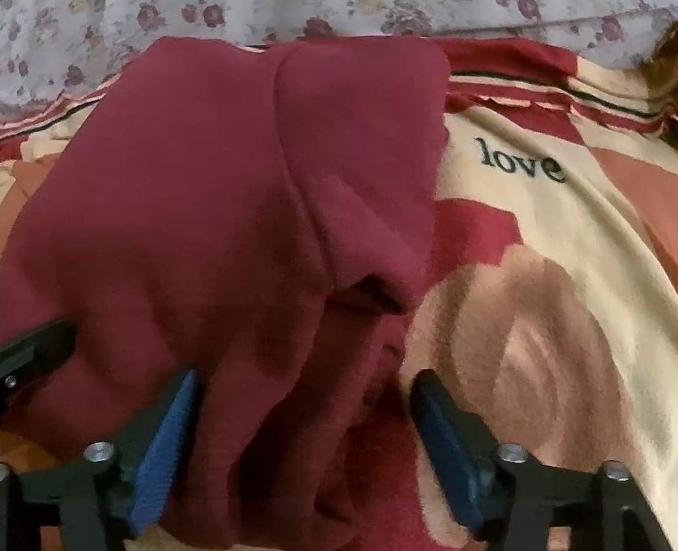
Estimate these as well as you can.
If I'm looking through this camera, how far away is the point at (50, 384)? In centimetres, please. Seen from the camera, the point at (50, 384) lies at a depth of 11.7 centimetres.
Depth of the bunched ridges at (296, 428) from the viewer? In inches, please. Looking through the camera, the bunched ridges at (296, 428) is about 3.9 inches away.
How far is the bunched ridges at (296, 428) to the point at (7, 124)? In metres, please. The bunched ridges at (296, 428) and the point at (7, 124) are 0.503 metres apart.
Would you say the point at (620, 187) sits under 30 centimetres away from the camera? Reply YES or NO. YES
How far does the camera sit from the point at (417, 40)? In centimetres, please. The z-distance from the camera to the point at (417, 40) is 17.6 centimetres.
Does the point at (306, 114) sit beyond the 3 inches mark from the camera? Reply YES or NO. YES
